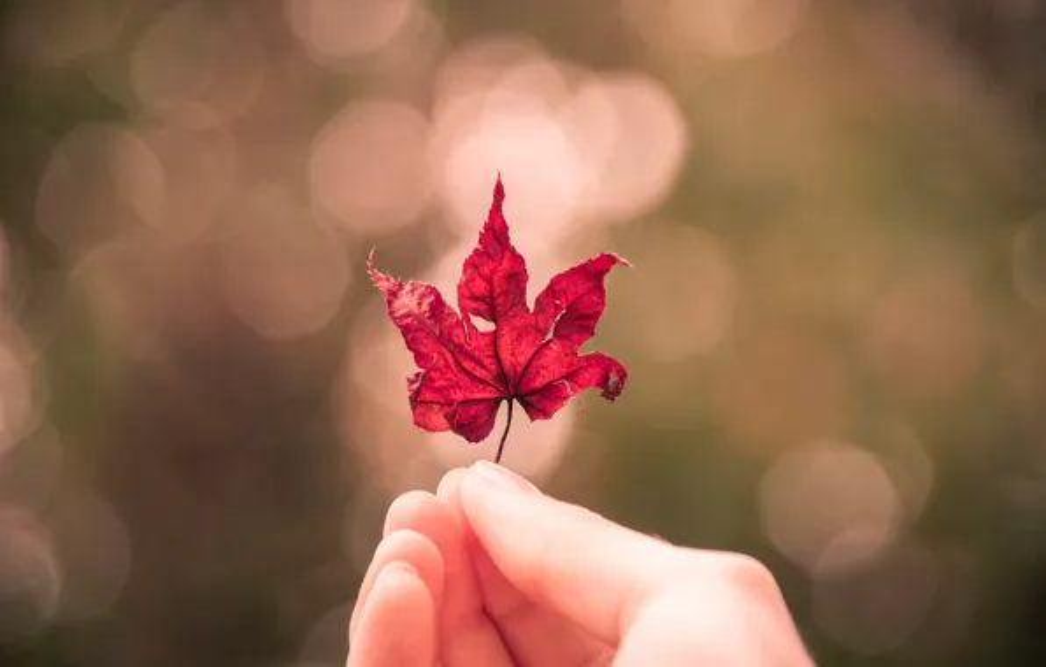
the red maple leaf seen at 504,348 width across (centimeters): 5.2
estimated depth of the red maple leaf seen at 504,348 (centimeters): 27.2
